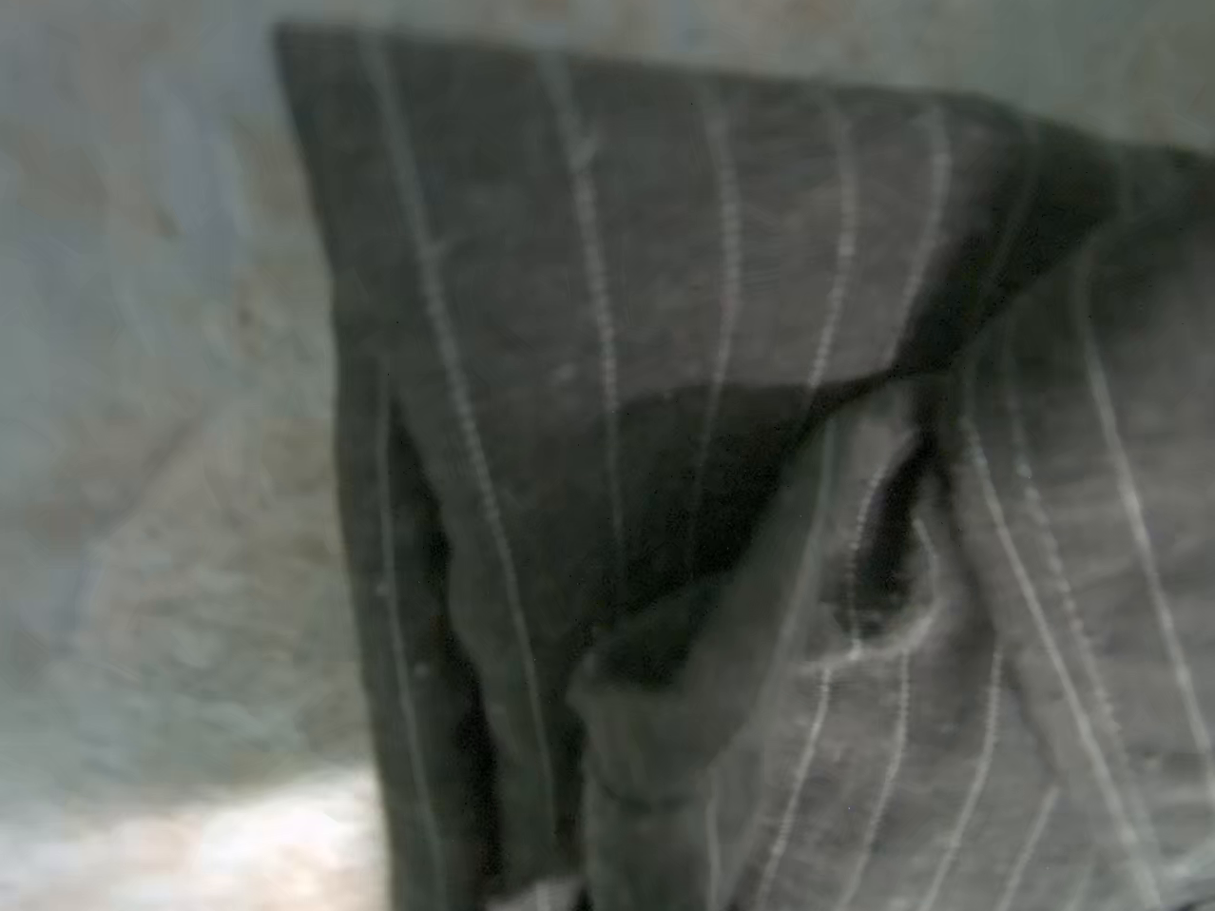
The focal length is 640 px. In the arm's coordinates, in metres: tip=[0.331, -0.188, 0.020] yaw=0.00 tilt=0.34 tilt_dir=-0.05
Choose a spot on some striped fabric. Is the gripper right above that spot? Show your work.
Striped fabric: pixel (958, 488)
Going straight down, the gripper lands at: (611, 772)
Error right in the picture ≈ 0.032 m
Error up in the picture ≈ 0.056 m
Picture right, in the arm's axes = (cos(yaw), sin(yaw)) = (cos(0.00), sin(0.00)) = (1.000, 0.000)
Picture up, in the arm's axes = (-sin(yaw), cos(yaw)) = (0.000, 1.000)
Move = error right * picture right + error up * picture up = 0.032 * (1.000, 0.000) + 0.056 * (0.000, 1.000) = (0.032, 0.056) m
New position = tip + move = (0.331, -0.188) + (0.032, 0.056) = (0.363, -0.132) m
Distance to move = sqrt(0.032^2 + 0.056^2) = 0.064 m
Lined up (within 0.02 m)? 0.064 >= 0.02, so no
